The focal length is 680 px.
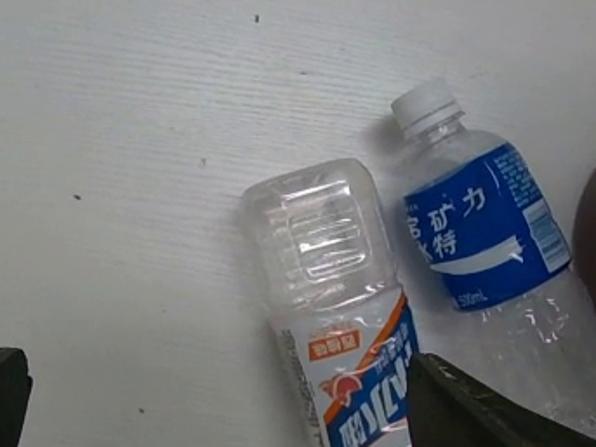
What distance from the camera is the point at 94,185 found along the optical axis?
366 millimetres

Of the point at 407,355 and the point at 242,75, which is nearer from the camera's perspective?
the point at 407,355

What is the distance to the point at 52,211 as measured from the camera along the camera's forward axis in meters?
0.362

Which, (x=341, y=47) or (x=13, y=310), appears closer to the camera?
(x=13, y=310)

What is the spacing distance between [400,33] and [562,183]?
12.5 centimetres

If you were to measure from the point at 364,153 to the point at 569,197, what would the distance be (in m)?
0.121

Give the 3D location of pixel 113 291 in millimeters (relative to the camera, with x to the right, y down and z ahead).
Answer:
(-100, 37, 363)

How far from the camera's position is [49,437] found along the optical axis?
0.351m

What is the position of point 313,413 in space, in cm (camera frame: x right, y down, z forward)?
(0.7, 9.0, 31.9)

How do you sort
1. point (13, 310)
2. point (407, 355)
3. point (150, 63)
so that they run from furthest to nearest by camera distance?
point (150, 63) > point (13, 310) > point (407, 355)

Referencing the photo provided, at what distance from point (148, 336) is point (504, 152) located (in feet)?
0.672

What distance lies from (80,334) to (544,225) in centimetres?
24.3

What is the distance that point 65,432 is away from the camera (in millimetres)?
352

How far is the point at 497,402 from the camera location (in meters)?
0.112

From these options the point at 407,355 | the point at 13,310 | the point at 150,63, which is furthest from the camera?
the point at 150,63

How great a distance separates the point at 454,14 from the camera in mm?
405

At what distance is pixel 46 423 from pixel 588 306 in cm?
29.4

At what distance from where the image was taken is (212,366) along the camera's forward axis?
1.206 feet

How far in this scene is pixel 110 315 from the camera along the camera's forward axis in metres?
0.361

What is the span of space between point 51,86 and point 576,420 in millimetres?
342

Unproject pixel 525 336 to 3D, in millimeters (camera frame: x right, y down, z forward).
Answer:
(114, 57, 351)

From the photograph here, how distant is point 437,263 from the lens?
1.160 feet
